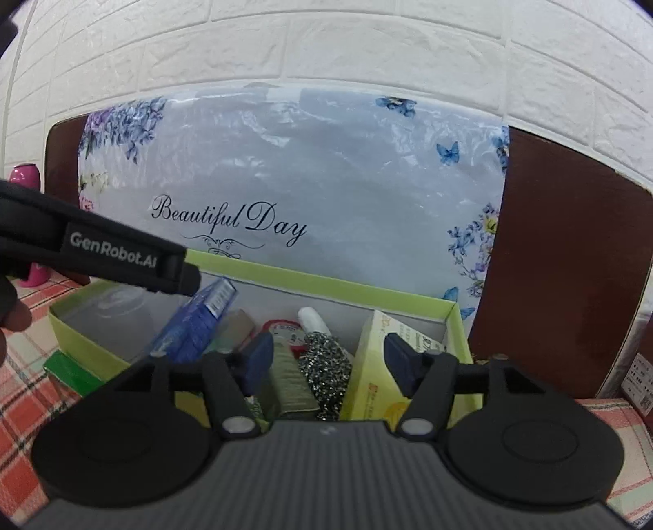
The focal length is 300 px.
<question>Taking 6 inches as the threshold, is the spot at x=547, y=275 beyond it from the camera? (Y/N)</question>
<answer>Y.</answer>
<question>what is distance of the spot at x=93, y=179 to the camera
Roughly is fine. Don't use digits.</question>
<answer>Eleven inches.</answer>
<question>Tell me how far into the scene the spot at x=512, y=246 sits, measured from the camera. Roughly is fine. Don't use digits.</question>
<answer>Nine inches.</answer>
<question>Which one is more in the foreground, the spot at x=320, y=506 or the spot at x=140, y=53?</question>
<answer>The spot at x=320, y=506.</answer>
<question>Is the spot at x=489, y=380 more distant from the camera than 2 inches? (Y/N)</question>
<answer>Y.</answer>
<question>Estimate depth: the spot at x=151, y=51. Roughly is fine. Don't use digits.</question>
<answer>Ten inches.</answer>
